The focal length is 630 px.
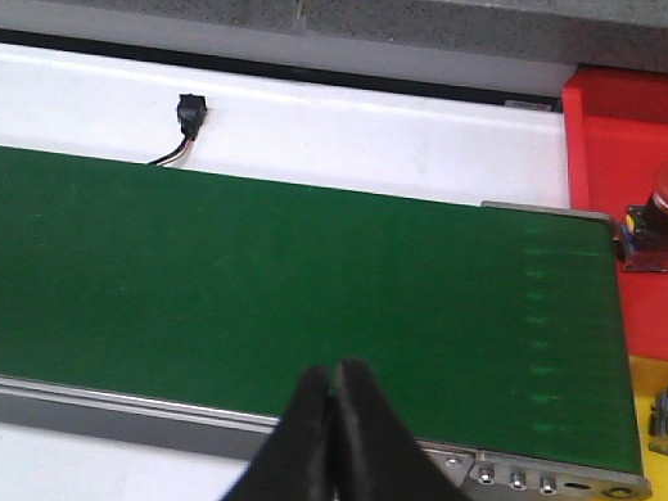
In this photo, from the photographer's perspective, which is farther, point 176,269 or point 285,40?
point 285,40

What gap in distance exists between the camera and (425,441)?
0.29m

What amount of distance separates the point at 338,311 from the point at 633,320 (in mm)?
199

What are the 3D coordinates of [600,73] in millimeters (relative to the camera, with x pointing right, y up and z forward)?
(200, 133, 474)

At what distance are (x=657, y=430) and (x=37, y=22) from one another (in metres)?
0.56

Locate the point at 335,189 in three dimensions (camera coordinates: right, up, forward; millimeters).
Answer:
(1, 36, 374)

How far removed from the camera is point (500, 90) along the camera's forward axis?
51.3 cm

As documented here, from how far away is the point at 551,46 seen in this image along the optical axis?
0.46m

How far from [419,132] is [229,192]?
0.627 ft

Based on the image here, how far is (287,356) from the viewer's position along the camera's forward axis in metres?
0.32

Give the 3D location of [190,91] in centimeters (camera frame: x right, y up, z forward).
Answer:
(-11.9, 13.2, 52.4)

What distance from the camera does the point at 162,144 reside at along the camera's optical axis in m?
0.49

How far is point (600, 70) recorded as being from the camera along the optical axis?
471 mm

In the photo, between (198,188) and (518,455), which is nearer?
(518,455)

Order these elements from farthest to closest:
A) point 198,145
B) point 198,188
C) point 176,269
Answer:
point 198,145 > point 198,188 > point 176,269

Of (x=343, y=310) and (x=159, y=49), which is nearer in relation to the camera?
(x=343, y=310)

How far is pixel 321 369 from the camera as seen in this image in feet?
0.36

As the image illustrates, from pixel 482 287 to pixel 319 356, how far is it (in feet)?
0.31

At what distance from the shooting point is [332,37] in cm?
49.6

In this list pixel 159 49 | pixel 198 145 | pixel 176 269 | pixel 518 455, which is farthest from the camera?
pixel 159 49

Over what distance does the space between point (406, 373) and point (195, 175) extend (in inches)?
6.83

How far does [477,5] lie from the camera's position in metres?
0.44

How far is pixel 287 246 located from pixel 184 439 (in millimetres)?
116
